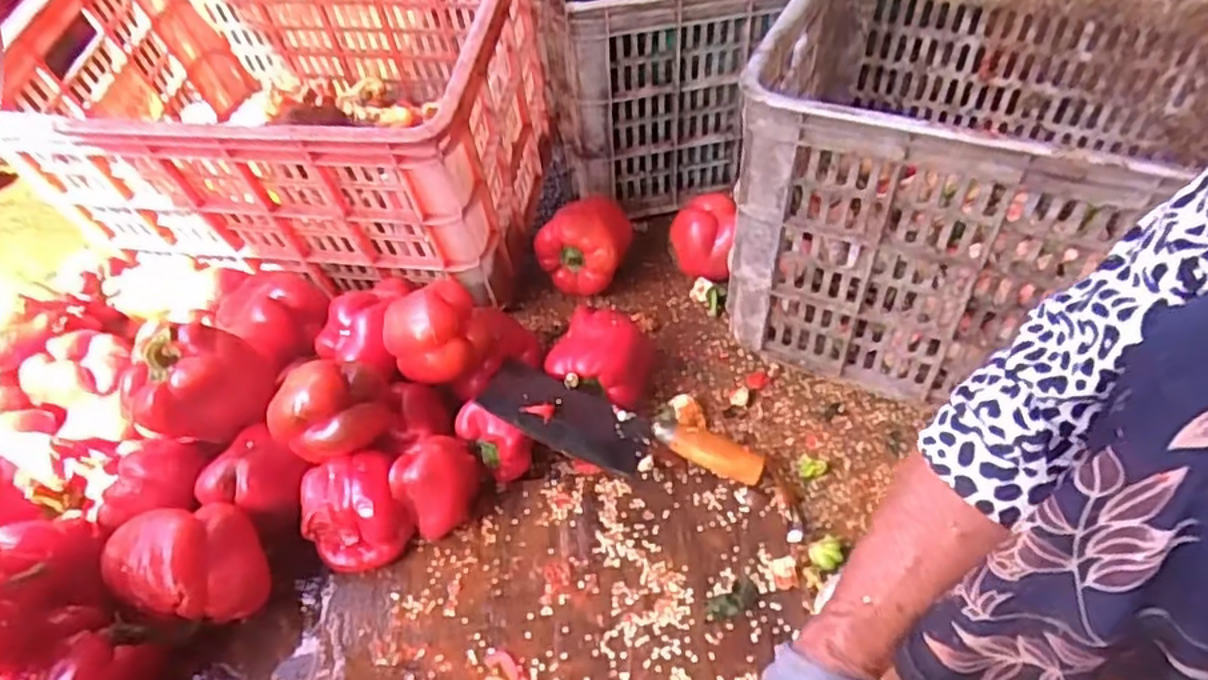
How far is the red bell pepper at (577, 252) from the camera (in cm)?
88.1
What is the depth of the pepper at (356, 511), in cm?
63.1
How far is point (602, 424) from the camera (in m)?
0.655
